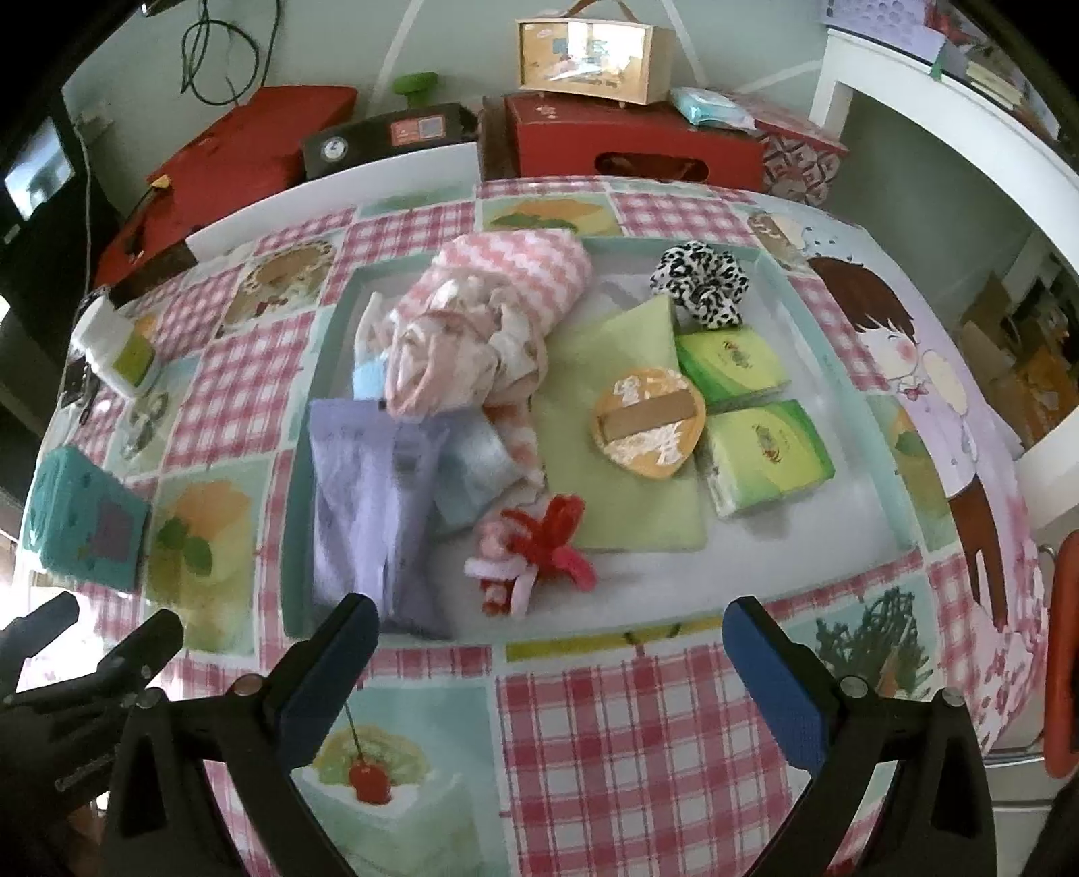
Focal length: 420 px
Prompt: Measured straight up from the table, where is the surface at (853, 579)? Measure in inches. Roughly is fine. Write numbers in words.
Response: Zero inches.

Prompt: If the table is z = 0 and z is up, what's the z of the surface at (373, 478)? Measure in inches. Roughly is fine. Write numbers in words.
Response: Two inches.

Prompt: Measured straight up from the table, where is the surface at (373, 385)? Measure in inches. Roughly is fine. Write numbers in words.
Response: Two inches.

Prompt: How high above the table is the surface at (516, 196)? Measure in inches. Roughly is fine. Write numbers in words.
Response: Zero inches.

